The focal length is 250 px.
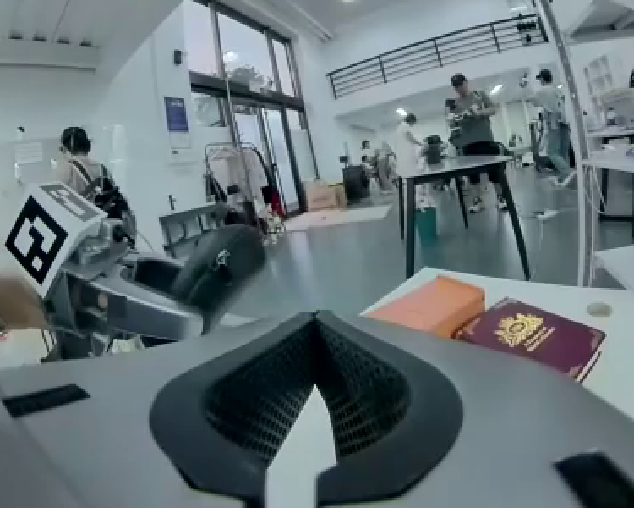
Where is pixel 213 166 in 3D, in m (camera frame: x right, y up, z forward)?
(-1.470, 1.170, 3.316)

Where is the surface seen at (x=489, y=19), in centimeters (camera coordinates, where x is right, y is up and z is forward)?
(367.7, 457.0, 320.7)

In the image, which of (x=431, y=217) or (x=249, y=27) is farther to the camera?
(x=249, y=27)

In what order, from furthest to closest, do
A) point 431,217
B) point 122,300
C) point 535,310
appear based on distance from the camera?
1. point 431,217
2. point 535,310
3. point 122,300

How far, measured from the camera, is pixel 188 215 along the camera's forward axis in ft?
9.43

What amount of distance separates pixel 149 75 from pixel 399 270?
357.9 centimetres

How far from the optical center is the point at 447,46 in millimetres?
3820

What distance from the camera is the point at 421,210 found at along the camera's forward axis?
7.743 ft

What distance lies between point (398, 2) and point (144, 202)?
643.4 cm

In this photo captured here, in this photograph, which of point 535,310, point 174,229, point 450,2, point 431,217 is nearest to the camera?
point 535,310

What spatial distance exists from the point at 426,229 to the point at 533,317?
81.99 inches

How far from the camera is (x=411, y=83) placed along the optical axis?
4.42 m

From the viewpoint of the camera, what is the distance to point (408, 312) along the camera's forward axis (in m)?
0.53

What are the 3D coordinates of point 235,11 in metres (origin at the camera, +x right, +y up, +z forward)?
(-1.645, 4.520, 3.367)

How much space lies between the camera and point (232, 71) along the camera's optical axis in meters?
3.64

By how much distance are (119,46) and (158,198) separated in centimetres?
168.6

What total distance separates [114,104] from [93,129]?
1.271 feet

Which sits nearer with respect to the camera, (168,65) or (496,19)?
(168,65)

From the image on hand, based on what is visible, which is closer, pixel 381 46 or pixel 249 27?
pixel 249 27

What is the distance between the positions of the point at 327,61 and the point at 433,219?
199.80 inches

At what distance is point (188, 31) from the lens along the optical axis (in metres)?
2.79

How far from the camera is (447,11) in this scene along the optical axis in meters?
3.47

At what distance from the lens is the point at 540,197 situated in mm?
2513
